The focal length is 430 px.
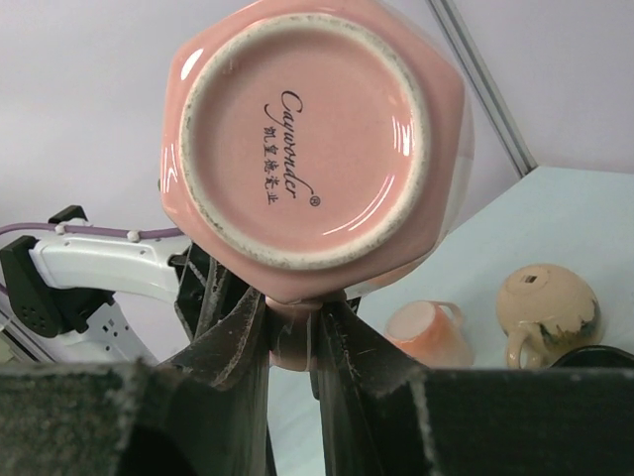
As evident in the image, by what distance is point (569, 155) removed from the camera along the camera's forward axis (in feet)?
2.612

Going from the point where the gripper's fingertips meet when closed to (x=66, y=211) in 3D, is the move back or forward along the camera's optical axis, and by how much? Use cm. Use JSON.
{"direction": "forward", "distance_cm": 29.8}

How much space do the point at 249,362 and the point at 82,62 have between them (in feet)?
2.614

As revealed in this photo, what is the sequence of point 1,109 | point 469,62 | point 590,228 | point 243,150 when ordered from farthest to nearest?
point 469,62 → point 1,109 → point 590,228 → point 243,150

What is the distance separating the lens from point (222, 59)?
7.9 cm

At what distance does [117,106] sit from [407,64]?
0.773 meters

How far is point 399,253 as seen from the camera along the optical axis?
88mm

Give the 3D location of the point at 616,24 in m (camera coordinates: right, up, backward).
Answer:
(0.384, 0.274, -0.564)

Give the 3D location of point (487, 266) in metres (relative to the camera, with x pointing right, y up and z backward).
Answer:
(0.277, -0.046, -0.706)

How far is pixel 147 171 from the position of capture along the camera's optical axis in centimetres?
76.5

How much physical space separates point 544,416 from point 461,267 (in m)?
0.756

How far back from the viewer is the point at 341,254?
8.5cm

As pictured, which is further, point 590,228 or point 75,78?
point 75,78

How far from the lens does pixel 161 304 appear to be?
2.774ft

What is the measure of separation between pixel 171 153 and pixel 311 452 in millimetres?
597

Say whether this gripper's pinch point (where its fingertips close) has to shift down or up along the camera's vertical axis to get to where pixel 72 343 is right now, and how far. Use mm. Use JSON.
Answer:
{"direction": "down", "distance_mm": 101}

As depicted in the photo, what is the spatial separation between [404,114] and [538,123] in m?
0.854

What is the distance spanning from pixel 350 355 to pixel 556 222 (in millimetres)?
718

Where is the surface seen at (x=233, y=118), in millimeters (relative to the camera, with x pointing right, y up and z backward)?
(-16, 23, -82)

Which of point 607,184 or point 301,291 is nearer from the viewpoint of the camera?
point 301,291

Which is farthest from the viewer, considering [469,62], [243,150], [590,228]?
[469,62]

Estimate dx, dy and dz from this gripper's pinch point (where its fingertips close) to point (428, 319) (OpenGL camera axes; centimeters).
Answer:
(14.5, -8.3, -38.3)

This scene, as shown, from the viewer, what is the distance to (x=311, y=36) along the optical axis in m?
0.078

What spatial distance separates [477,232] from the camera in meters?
0.809

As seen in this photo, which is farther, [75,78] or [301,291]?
[75,78]

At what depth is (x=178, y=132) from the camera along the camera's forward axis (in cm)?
8.1

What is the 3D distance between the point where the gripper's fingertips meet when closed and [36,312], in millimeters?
408
